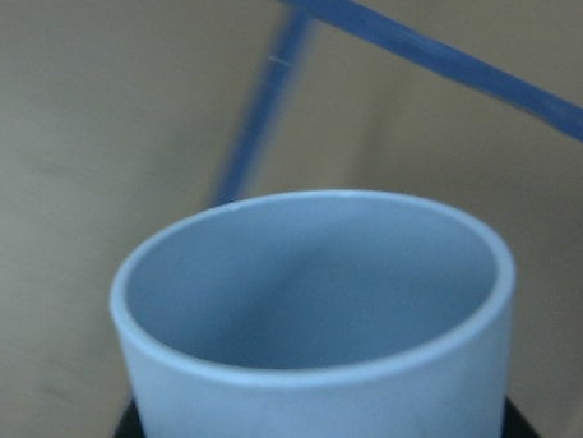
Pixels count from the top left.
> So how far away from us is pixel (72, 65) in this picture? In millimeters, please. Format: JSON
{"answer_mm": 200}
> Give the depth of pixel (337, 120) relative to the camera. In millimeters, please. Format: JSON
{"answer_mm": 202}
> Give the 3D distance separating pixel (140, 42) and pixel (72, 65). In millimeters, please. Format: JSON
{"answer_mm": 26}
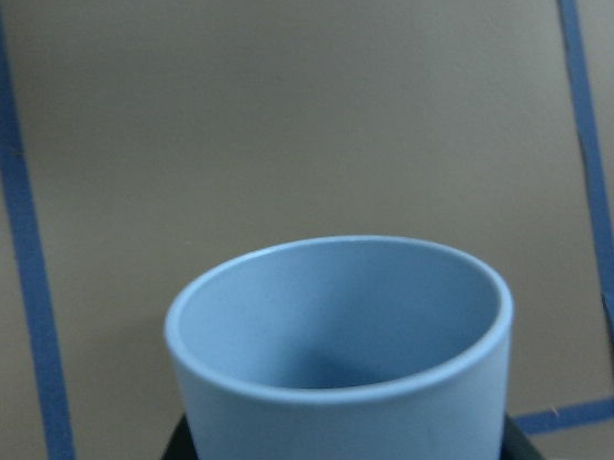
> So how far away from us is pixel (107, 310) in this picture? In millimeters, please. Format: JSON
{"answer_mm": 205}
> Give the depth of pixel (444, 176) relative to the camera. In millimeters, please. Format: JSON
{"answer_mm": 228}
> Give the 3D distance separating pixel (591, 412) and pixel (107, 310). In millimeters, please. Format: JSON
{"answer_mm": 223}
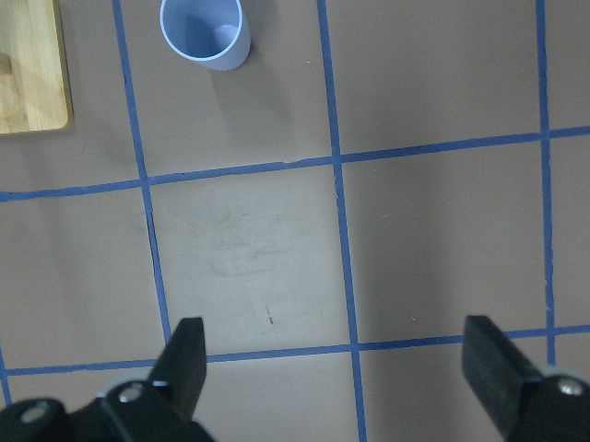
> So how far away from us is pixel (112, 388) in this picture? In millimeters, please. Format: JSON
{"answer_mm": 99}
> Give the depth of pixel (277, 237) relative to the camera. In millimeters, please. Format: JSON
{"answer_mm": 535}
> Give the 3D distance separating pixel (284, 75) and pixel (277, 237). In millimeters, please. Format: JSON
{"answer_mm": 194}
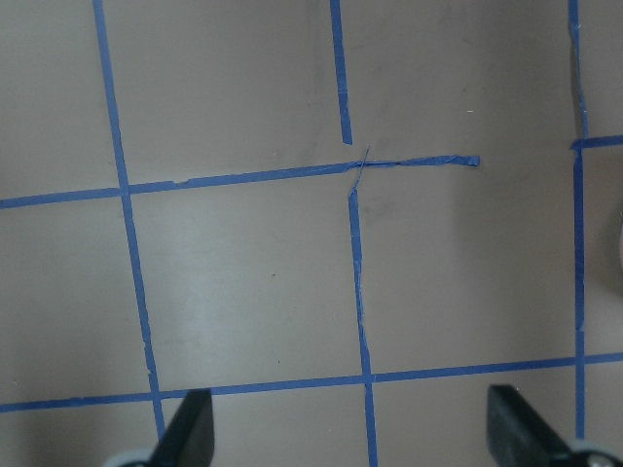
> So how far away from us is pixel (501, 329) in this picture? In millimeters, please. Format: JSON
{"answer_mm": 496}
> Give the depth of pixel (457, 375) relative to the camera. In millimeters, please. Format: JSON
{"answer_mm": 506}
> Give the 3D distance separating pixel (22, 323) and pixel (483, 259). In millimeters, please. Format: JSON
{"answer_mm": 515}
